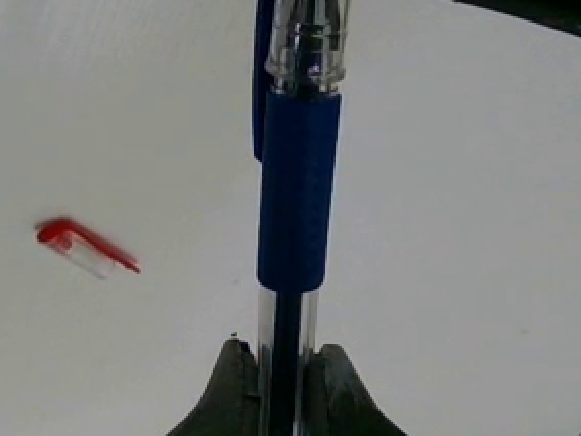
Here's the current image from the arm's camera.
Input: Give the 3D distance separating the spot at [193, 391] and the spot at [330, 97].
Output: 357mm
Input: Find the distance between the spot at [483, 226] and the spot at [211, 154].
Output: 175mm
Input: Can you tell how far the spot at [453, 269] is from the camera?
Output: 449mm
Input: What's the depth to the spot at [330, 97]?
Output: 109mm
